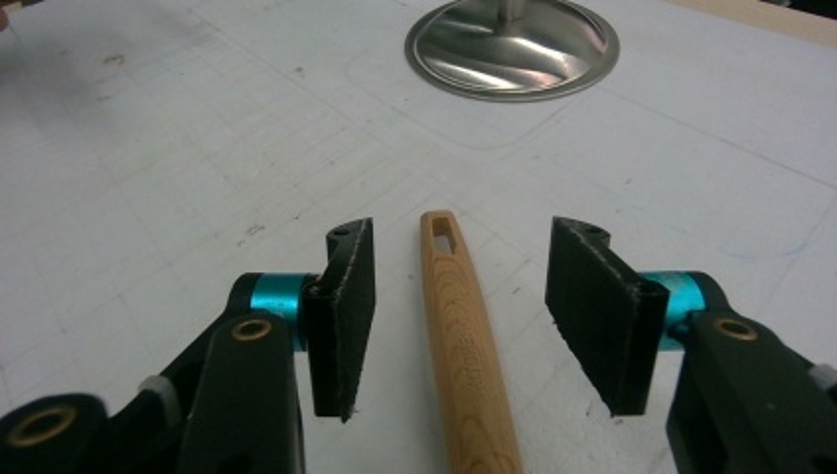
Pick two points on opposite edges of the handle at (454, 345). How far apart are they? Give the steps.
Actual span: about 2.3 cm
Edges: (431, 349), (493, 339)
Span in the image = sqrt((493 - 431)^2 + (349 - 339)^2) = 63 px
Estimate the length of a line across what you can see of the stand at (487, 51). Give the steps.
Actual span: about 14.5 cm
Edges: (403, 51), (618, 51)
Span in the image = 618 - 403 = 215 px
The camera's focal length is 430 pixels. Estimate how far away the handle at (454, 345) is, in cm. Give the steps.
Depth = focal length * actual span / span in the image = 430 * 2.3 / 63 = 15.7 cm
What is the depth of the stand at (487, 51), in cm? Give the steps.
Depth = focal length * actual span / span in the image = 430 * 14.5 / 215 = 29.0 cm
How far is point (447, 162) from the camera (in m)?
0.233
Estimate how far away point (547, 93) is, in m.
0.262
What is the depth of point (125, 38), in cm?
35.4
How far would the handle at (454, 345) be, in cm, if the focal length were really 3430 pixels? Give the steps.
Depth = focal length * actual span / span in the image = 3430 * 2.3 / 63 = 125.2 cm
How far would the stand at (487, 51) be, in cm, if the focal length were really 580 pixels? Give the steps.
Depth = focal length * actual span / span in the image = 580 * 14.5 / 215 = 39.1 cm
